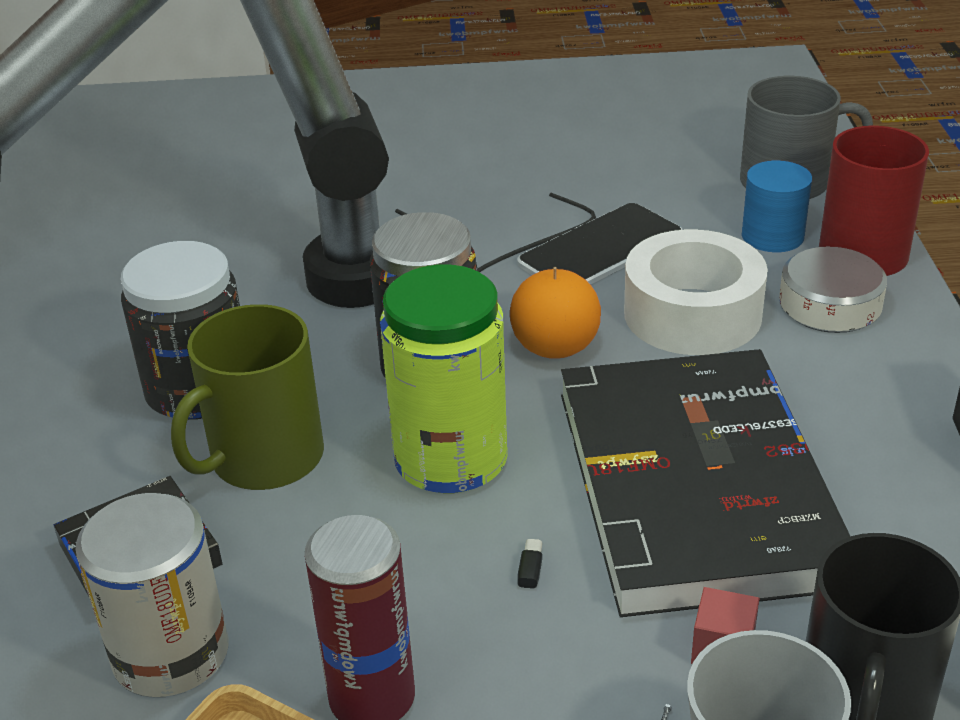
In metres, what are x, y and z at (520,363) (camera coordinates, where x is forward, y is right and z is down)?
(1.079, 0.033, 0.003)

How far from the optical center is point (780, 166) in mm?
1194

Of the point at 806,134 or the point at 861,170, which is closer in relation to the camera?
the point at 861,170

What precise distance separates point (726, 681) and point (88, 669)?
0.399 metres

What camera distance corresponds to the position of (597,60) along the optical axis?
5.019 ft

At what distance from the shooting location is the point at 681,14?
3.894 m

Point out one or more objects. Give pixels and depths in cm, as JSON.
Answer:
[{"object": "plug", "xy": [530, 564], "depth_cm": 88.7}]

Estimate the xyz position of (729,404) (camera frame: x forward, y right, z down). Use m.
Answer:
(0.987, 0.185, 0.033)

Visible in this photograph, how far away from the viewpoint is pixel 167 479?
37.45 inches

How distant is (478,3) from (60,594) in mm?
3366

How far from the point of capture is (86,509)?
0.960 metres

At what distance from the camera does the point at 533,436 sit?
1.007 meters

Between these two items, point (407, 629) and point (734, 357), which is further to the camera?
point (734, 357)

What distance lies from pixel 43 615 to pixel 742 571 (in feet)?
1.506

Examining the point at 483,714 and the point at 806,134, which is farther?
the point at 806,134

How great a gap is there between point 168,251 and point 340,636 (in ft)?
1.292

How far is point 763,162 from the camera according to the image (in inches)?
47.30

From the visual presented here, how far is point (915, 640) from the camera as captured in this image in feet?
2.337
